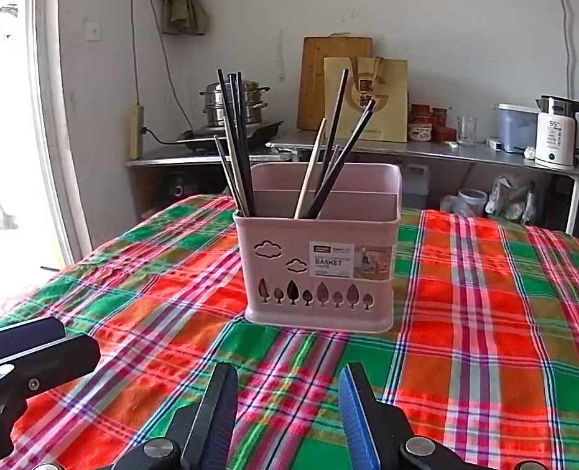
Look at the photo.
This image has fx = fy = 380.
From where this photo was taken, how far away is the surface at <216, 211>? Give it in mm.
696
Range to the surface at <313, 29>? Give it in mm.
1569
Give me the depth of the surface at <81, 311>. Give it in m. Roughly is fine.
0.40
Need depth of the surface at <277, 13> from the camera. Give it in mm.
1586
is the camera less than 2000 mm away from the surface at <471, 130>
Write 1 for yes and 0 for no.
1
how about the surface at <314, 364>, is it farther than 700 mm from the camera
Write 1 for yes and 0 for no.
0
